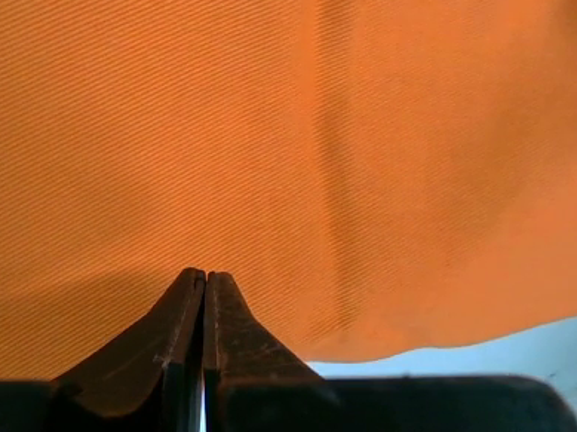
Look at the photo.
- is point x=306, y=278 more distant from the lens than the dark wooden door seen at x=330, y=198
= not in view
- distance from point x=242, y=106 to point x=436, y=189? In centimetres, please. No need to be exact. Leave out the unit.
= 8
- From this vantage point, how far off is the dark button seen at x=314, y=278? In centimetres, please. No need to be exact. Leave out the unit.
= no dark button in this image
- orange cloth visible?
= yes
- Camera-to-point x=359, y=149 range? In centimetres, please. No need to be exact. Leave out the unit.
= 20
